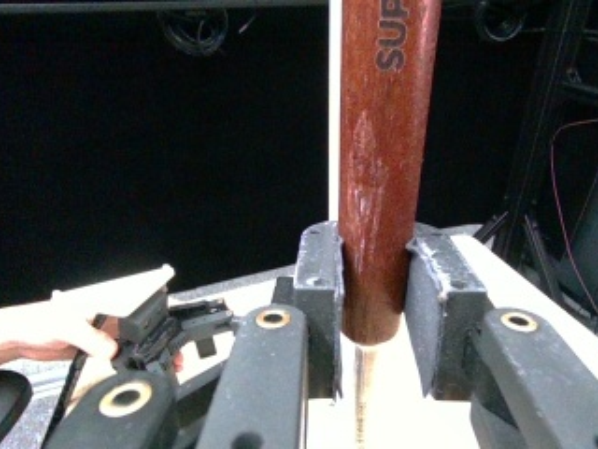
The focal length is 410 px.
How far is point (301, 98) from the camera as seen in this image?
3.436ft

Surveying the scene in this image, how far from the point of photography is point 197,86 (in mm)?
960

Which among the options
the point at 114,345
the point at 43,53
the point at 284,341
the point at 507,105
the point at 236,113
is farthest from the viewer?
the point at 507,105

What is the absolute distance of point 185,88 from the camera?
3.138 feet

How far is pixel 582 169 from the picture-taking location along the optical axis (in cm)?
124.2

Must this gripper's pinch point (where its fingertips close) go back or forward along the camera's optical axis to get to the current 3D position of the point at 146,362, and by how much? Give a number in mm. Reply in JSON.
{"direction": "forward", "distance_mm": 241}

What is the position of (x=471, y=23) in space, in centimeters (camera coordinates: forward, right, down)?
(110.5, 48.9, -56.8)

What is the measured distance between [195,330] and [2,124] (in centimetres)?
78.3

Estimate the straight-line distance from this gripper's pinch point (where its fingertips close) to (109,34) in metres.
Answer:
0.94

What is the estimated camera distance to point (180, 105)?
38.22 inches

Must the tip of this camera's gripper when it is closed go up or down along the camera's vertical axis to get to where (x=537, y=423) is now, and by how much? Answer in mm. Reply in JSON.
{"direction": "down", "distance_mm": 19}

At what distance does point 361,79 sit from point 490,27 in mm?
1209

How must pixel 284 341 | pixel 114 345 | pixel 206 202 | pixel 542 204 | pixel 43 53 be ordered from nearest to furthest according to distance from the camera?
1. pixel 284 341
2. pixel 114 345
3. pixel 43 53
4. pixel 206 202
5. pixel 542 204

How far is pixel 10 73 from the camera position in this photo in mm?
851

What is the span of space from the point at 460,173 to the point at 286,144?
2.085 ft

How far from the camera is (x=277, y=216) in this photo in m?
1.20

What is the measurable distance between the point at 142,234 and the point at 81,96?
0.36 meters

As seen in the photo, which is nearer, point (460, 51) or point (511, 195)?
point (460, 51)

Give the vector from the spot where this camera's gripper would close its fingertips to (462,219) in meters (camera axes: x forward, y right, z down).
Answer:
(1.355, 0.591, -0.024)

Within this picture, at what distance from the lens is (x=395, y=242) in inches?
3.39

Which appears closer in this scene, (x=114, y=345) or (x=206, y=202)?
(x=114, y=345)

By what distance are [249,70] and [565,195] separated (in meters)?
1.13

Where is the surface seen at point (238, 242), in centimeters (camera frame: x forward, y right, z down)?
(120.6, -17.4, 5.2)

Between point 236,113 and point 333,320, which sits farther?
point 236,113

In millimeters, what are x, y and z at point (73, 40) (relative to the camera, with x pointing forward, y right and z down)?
(851, -451, -371)

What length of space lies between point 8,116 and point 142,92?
267mm

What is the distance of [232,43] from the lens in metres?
0.93
